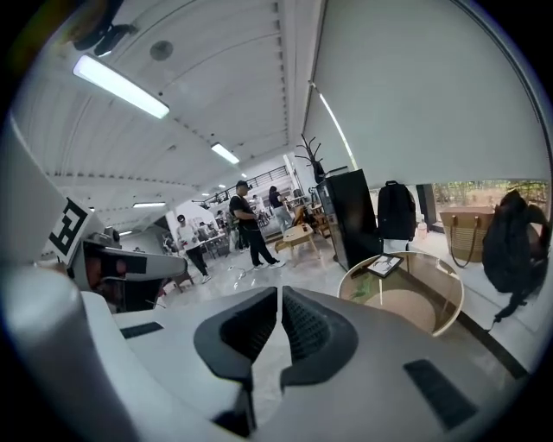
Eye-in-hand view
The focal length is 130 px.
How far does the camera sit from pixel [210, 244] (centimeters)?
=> Maybe 439.0 centimeters.
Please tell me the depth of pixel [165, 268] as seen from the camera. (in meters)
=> Estimated at 0.128 meters.
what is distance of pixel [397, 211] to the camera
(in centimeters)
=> 87.2 centimeters from the camera.
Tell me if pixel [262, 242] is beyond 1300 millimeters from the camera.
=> Yes.
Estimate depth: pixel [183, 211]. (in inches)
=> Around 163.1 inches.
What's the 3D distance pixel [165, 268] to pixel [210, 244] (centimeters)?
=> The distance is about 490.5 centimeters.
